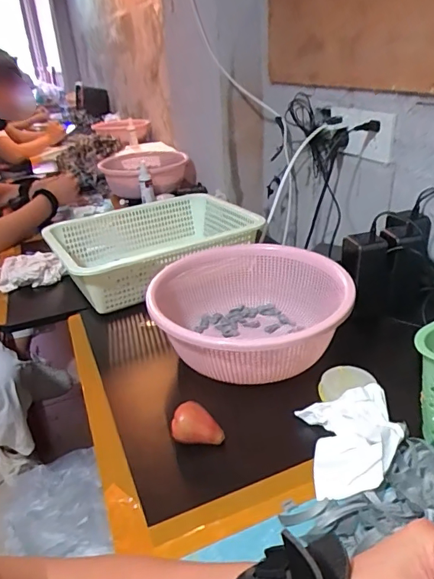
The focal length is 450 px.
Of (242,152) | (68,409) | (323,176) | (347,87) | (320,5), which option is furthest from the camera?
(68,409)

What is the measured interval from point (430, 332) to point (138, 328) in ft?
1.492

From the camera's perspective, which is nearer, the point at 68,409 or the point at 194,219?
the point at 194,219

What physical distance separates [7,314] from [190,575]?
683 millimetres

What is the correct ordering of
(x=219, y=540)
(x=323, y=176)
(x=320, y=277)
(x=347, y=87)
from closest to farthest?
1. (x=219, y=540)
2. (x=320, y=277)
3. (x=347, y=87)
4. (x=323, y=176)

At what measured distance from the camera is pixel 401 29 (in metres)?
0.762

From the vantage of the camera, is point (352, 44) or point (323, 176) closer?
point (352, 44)

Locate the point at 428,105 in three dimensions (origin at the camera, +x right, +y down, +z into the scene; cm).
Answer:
(34.3, -29.7, 73.5)

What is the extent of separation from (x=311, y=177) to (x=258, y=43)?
1.133 feet

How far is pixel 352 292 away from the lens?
615 mm

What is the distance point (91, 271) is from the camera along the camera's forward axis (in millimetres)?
717

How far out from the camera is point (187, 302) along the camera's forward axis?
85.9cm

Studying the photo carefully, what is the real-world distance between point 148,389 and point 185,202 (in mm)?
555

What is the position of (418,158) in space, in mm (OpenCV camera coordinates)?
(351, -227, 789)

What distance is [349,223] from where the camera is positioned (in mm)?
1002

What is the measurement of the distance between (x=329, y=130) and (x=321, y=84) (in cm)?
12.9

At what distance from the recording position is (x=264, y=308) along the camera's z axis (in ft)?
2.620

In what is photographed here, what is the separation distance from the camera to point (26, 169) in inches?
78.47

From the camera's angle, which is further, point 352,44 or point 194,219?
point 194,219

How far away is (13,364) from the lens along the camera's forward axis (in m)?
0.961

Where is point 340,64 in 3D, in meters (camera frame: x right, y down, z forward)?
(0.250, -0.452, 0.914)

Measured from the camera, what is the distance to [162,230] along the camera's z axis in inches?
41.52

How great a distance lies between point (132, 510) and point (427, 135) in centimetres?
71.0
